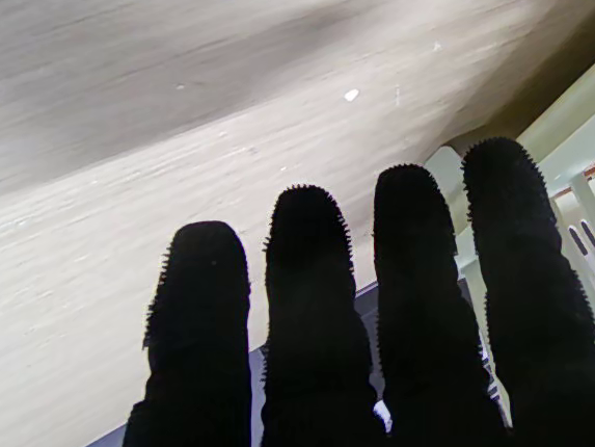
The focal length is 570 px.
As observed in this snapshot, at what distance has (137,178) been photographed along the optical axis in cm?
19.6

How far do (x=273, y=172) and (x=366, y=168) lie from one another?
0.217 feet

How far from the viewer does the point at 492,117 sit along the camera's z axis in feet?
1.023

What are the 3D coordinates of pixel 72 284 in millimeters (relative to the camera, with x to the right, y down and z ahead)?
(-83, 23, 241)

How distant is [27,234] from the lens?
19.4cm

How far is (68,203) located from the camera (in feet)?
0.620

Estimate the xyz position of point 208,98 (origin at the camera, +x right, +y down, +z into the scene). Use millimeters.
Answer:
(-25, -37, 174)

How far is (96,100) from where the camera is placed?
0.154m

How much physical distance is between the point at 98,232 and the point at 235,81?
3.05 inches

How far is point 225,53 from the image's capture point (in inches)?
6.27

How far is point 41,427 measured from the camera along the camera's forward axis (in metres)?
0.398

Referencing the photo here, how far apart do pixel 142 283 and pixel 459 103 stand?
169 mm

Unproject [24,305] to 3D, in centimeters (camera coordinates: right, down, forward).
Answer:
(-9.8, 3.0, 23.8)

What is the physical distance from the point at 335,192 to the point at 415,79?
0.282 feet

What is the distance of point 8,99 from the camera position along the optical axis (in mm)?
142

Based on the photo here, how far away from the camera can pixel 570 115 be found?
221mm

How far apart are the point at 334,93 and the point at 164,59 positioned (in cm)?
7.1

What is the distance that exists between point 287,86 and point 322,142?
5.1cm
